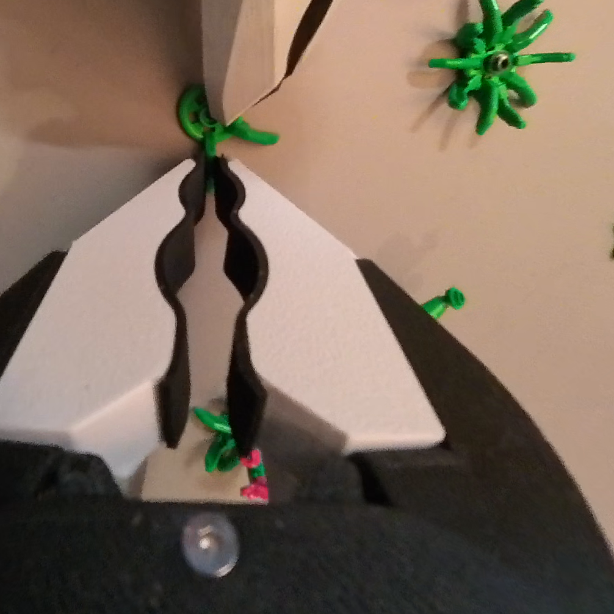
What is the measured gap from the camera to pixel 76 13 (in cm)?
11.2

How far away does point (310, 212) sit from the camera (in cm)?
16.9

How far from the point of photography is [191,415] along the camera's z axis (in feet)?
0.632

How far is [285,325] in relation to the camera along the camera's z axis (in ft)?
0.271

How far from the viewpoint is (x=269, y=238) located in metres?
0.099

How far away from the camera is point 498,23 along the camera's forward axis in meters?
0.150

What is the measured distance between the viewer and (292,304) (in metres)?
0.086

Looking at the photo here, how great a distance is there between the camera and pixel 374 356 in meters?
0.081

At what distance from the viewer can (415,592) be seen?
0.056m
